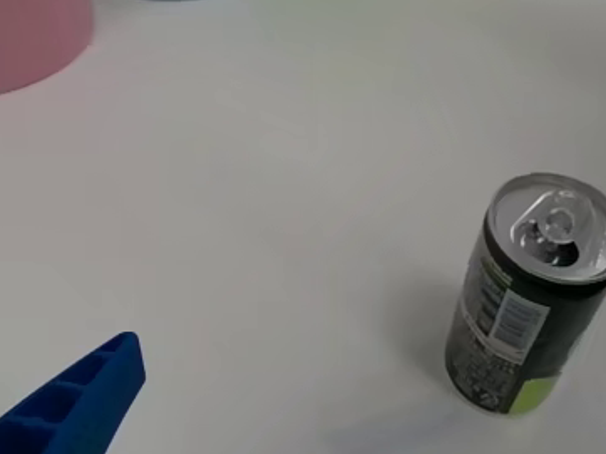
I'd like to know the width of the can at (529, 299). ~5.1 cm.
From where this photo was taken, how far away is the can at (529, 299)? ~23.4 cm.
